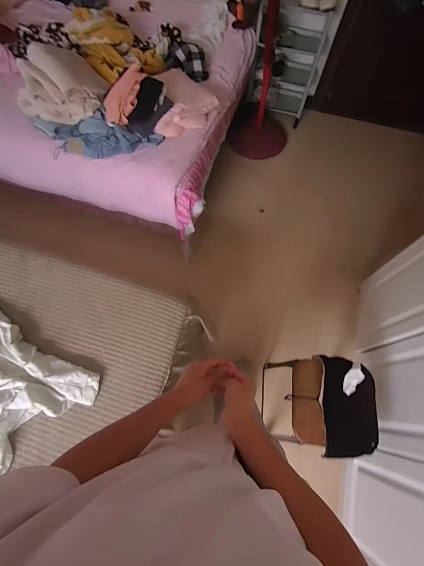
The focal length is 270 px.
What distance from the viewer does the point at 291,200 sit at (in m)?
2.152

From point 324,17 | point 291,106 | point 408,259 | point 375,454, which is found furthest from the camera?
point 291,106

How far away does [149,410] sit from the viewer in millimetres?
456

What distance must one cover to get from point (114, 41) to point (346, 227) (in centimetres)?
184.6

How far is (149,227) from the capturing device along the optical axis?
1.766 meters

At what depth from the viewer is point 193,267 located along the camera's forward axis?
2.061 metres

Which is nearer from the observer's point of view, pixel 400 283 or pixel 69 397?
pixel 69 397

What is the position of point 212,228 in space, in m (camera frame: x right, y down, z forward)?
(0.002, -0.425, 2.140)

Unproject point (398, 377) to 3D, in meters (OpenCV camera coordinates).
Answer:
(0.674, 0.339, 0.984)

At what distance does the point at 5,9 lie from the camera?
6.084ft

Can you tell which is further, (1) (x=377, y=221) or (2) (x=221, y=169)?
(2) (x=221, y=169)

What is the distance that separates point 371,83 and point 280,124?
0.664 m

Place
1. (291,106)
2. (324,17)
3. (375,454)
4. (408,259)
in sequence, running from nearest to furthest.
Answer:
(375,454) < (408,259) < (324,17) < (291,106)

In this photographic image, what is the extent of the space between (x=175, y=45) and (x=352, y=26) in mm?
1176

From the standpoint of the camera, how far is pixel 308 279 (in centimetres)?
201.9

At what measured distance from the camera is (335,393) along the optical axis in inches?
37.10

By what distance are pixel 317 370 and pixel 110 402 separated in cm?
72.7

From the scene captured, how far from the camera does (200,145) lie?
136.1 cm

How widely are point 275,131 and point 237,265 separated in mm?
1075

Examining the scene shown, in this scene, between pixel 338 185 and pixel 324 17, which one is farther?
pixel 338 185

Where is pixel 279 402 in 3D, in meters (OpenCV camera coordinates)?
(0.323, 0.577, 1.315)

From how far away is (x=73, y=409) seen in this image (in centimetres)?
90.4

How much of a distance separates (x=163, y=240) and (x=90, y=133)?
78.0 cm
